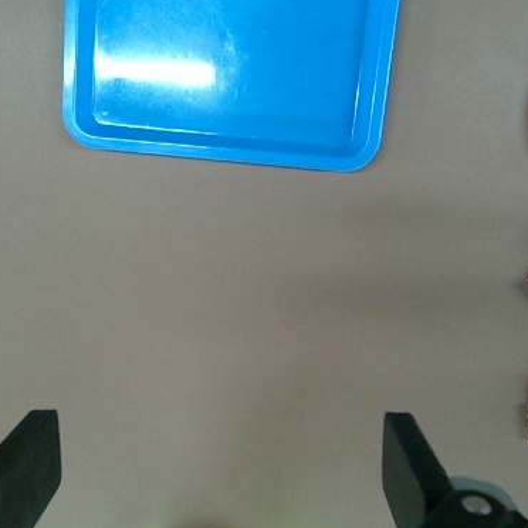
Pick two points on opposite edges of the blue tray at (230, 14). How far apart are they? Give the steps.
Real size ≈ 33.2 cm
Edge pixels: (66, 7), (392, 38)
Apparent size = √((392 - 66)² + (38 - 7)²) = 327 px
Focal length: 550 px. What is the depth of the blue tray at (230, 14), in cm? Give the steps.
Depth = focal length × real size / apparent size = 550 × 33.2 / 327 = 55.8 cm
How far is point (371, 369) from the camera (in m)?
0.655
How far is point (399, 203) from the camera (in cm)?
61.6
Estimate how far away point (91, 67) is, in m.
0.587
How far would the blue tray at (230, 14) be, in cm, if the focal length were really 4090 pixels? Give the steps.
Depth = focal length × real size / apparent size = 4090 × 33.2 / 327 = 415.3 cm
